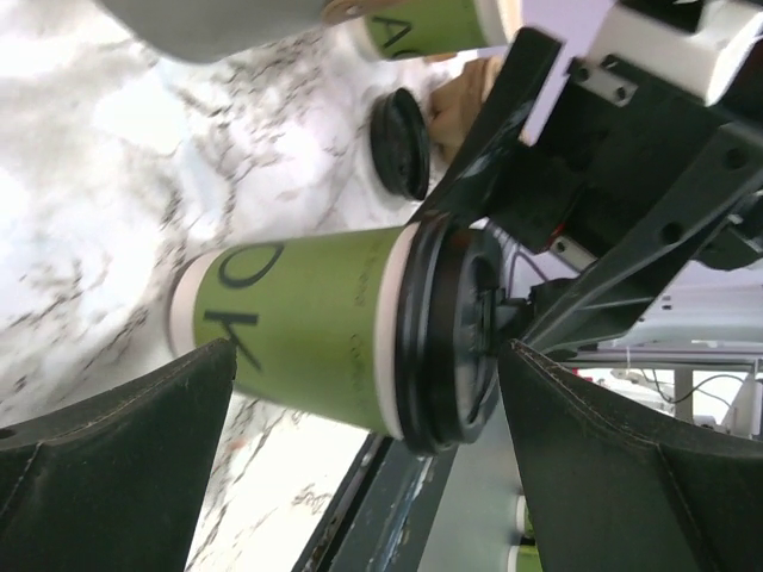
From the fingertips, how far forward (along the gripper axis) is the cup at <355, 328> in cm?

about 0.8 cm

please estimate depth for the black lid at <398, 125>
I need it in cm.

about 39.3 cm

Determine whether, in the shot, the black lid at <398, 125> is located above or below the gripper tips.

above

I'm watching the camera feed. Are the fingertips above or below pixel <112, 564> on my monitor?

above

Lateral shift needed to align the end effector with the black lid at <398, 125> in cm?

right 1.8 cm

